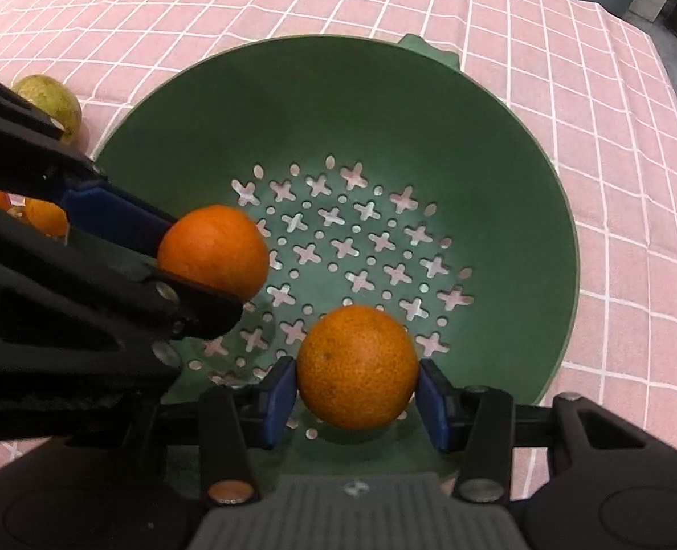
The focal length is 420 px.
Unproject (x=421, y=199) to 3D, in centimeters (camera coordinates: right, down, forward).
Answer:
(4.4, -4.0, 22.2)

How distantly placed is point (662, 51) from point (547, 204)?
157.0 cm

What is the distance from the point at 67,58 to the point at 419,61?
30.6 centimetres

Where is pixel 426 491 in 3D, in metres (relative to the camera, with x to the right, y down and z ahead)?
(0.012, 0.029, 0.051)

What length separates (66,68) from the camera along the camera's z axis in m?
0.273

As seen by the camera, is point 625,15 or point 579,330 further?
point 625,15

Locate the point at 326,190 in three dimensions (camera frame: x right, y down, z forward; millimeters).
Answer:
(-7, -47, 234)

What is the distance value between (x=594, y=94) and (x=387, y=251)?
9.38 inches

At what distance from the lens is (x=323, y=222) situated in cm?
22.7

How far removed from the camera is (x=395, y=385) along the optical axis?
0.126 metres

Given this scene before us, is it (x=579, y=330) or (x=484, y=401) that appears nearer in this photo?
(x=484, y=401)

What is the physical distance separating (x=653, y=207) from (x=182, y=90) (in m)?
0.307

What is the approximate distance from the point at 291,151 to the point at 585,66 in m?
0.280

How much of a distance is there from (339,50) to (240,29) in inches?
6.27

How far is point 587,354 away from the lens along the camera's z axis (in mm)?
202

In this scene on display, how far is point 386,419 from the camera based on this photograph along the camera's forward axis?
0.129m

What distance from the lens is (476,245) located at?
0.655ft

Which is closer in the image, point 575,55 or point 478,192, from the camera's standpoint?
point 478,192

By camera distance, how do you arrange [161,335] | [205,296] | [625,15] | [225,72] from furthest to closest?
[625,15] > [225,72] > [205,296] > [161,335]

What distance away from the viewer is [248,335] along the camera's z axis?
20.1cm

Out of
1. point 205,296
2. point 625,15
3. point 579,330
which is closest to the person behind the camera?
point 205,296

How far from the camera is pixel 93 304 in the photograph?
0.075 m

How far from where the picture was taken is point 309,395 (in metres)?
0.131
